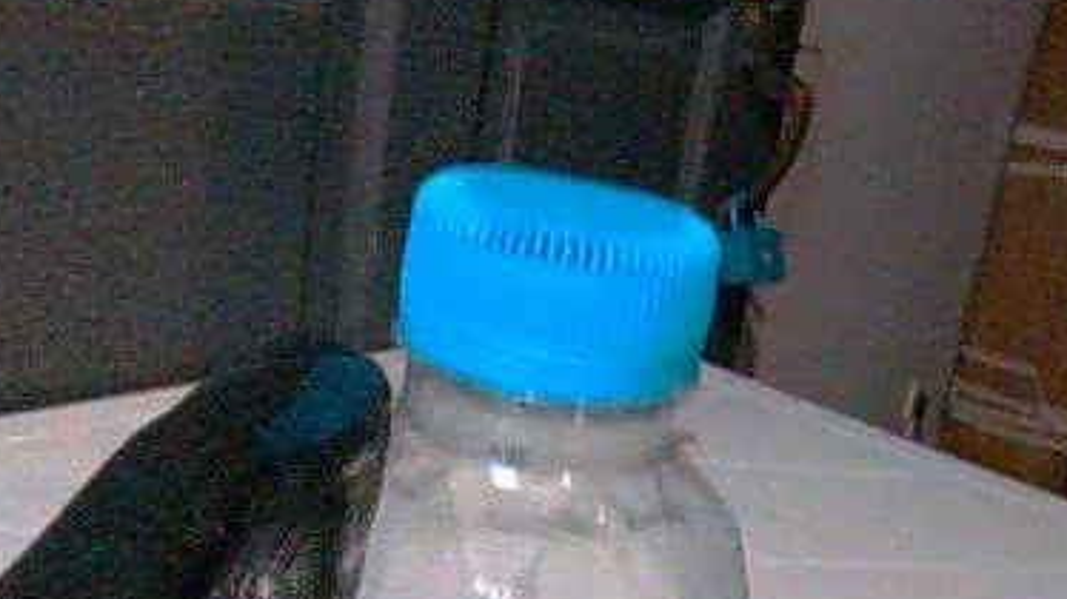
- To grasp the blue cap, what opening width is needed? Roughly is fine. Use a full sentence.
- From the image, the width of the blue cap is estimated at 3cm.
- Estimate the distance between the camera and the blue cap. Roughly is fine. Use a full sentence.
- The picture puts the blue cap at a depth of 10cm.
